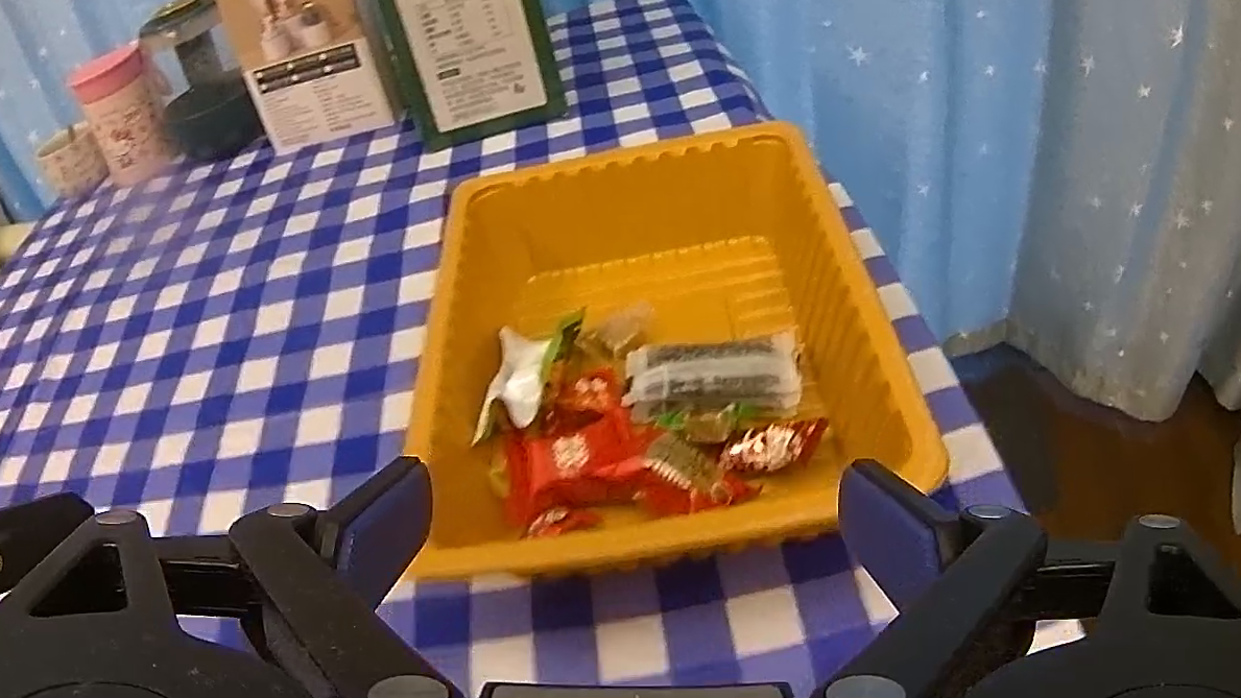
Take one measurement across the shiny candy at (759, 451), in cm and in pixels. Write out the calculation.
Real span ~ 4.9 cm
Endpoints: (722, 463), (824, 432)
Span in pixels = sqrt((824 - 722)**2 + (463 - 432)**2) = 107 px
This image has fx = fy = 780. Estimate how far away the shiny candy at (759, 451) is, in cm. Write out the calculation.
Depth = focal length * real span / span in pixels = 780 * 4.9 / 107 = 35.7 cm
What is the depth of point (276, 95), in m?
0.673
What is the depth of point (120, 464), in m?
0.422
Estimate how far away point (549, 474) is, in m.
0.342
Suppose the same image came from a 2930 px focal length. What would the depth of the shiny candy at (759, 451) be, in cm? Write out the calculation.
Depth = focal length * real span / span in pixels = 2930 * 4.9 / 107 = 134.2 cm
